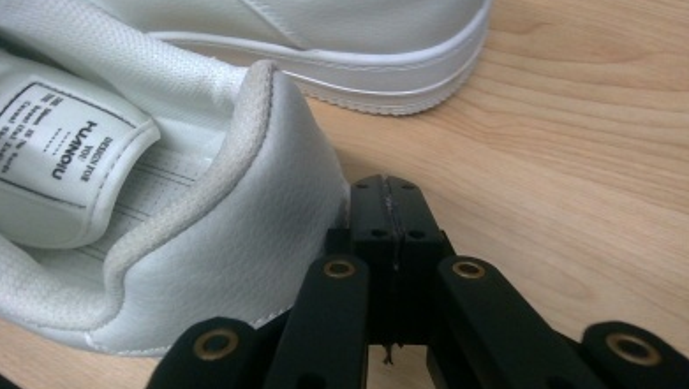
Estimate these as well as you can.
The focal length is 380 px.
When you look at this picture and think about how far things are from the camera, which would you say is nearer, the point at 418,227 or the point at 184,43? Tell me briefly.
The point at 418,227.
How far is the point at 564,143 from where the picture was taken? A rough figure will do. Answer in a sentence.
That's 172 mm.
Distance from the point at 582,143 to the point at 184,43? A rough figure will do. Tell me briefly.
Estimated: 185 mm.
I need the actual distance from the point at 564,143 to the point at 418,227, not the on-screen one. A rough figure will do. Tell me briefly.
Around 123 mm, point to point.
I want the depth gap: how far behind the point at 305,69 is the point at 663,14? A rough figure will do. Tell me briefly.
About 35 mm further away.
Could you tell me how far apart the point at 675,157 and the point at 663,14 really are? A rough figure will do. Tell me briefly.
Estimated: 86 mm.
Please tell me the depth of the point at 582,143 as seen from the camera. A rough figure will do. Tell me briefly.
Somewhere near 171 mm.
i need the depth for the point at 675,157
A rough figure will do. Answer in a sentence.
It's about 166 mm away.
